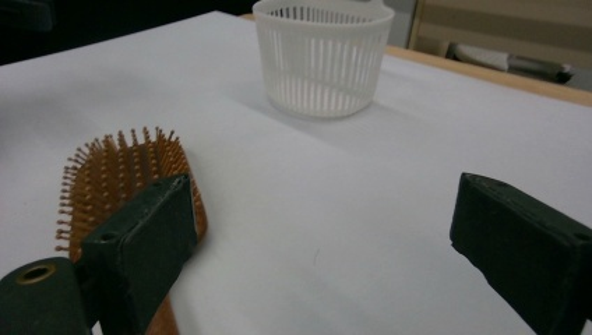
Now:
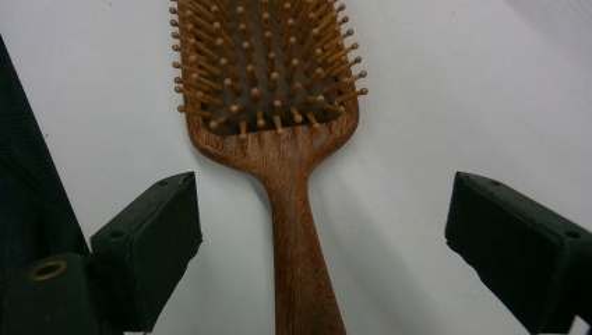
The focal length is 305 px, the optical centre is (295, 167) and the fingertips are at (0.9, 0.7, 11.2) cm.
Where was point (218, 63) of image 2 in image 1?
[102, 211]
